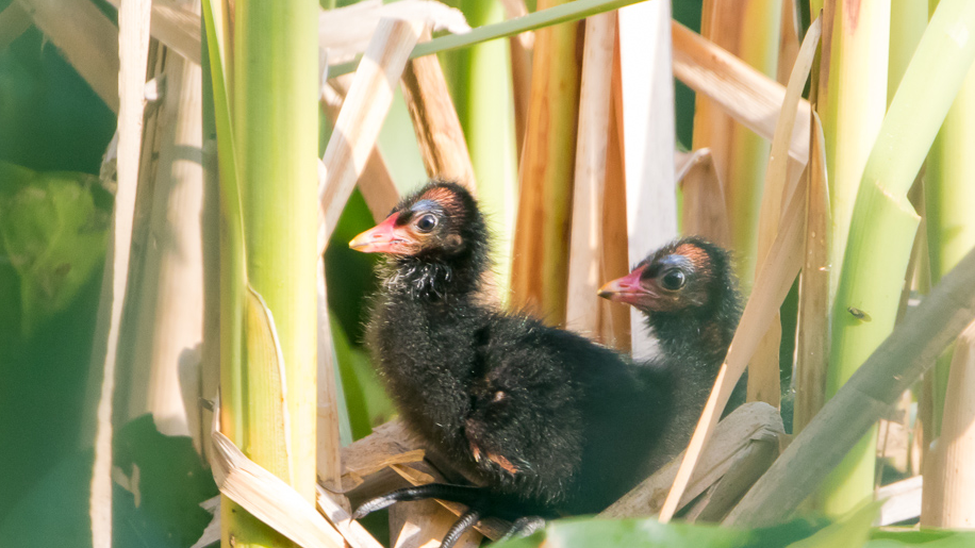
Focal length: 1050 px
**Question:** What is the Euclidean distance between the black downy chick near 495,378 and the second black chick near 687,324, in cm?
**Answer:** 8.0 cm

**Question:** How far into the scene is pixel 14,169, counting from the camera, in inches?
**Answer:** 6.3 in

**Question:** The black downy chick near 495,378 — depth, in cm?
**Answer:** 25.3 cm

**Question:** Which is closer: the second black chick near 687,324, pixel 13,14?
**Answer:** pixel 13,14

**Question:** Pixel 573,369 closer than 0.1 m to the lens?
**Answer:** no

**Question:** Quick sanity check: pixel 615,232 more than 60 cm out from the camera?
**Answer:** no

